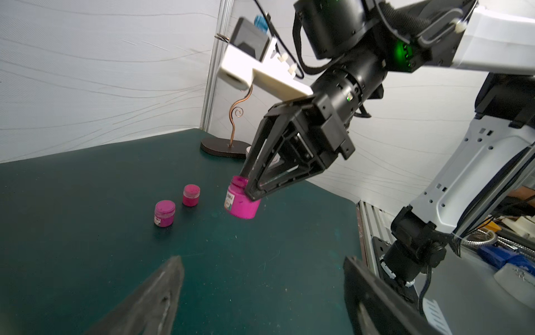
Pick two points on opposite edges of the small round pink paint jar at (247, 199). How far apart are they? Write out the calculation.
True size: about 3.4 cm
Edge pixels: (227, 192), (259, 204)
Apparent size = sqrt((259 - 227)^2 + (204 - 192)^2) = 34 px
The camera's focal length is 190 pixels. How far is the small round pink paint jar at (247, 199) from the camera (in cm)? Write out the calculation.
Depth = focal length * true size / apparent size = 190 * 3.4 / 34 = 19.0 cm
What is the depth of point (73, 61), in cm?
39.6
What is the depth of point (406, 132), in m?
0.609
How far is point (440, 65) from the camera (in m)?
0.194
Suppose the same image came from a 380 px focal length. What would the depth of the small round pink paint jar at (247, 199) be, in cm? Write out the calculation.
Depth = focal length * true size / apparent size = 380 * 3.4 / 34 = 38.0 cm
